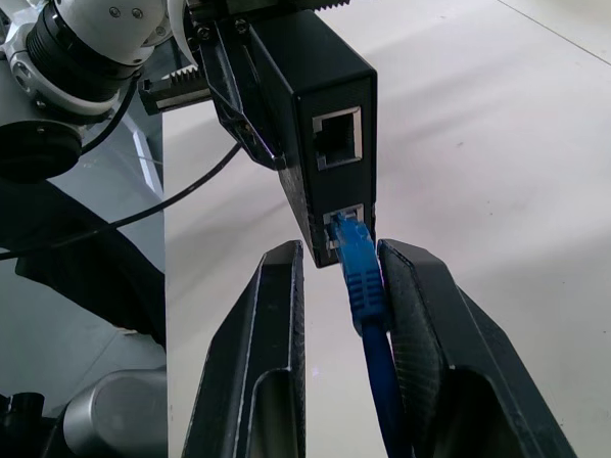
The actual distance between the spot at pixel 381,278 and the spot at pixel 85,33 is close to 8.1 inches.
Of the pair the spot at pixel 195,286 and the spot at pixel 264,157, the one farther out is the spot at pixel 195,286.
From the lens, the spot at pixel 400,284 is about 3.1 inches away.
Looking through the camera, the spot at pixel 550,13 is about 13.9 inches away.
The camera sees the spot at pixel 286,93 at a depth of 3.8 inches.
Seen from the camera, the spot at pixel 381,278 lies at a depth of 3.4 inches.
